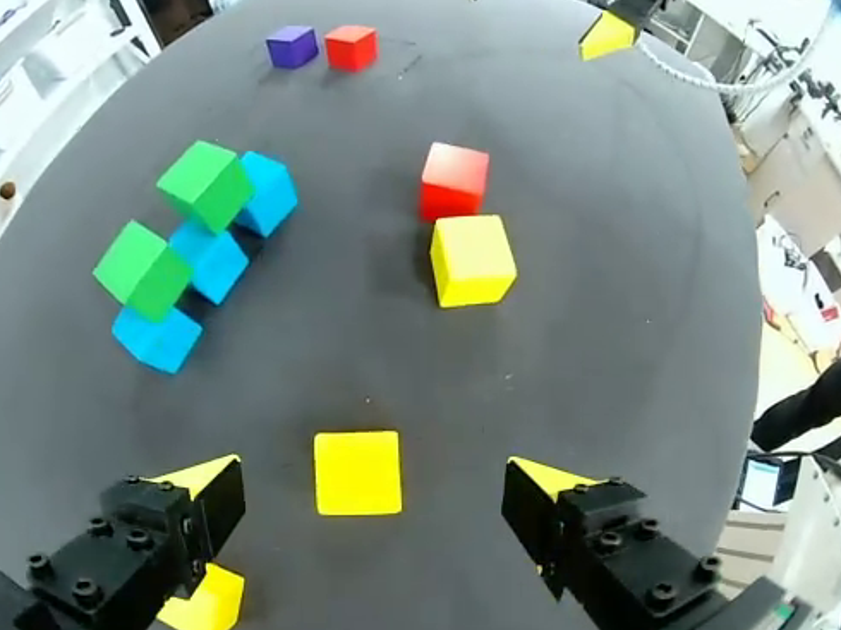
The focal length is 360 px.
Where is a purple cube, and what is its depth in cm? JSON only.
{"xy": [292, 47], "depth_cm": 22.3}
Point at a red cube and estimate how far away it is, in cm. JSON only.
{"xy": [455, 172], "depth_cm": 16.0}
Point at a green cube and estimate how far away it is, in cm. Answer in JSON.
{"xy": [208, 184], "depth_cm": 13.3}
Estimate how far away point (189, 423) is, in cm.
16.2
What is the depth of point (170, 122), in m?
0.240
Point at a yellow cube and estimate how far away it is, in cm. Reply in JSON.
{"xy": [357, 464], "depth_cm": 12.3}
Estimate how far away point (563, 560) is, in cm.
6.0
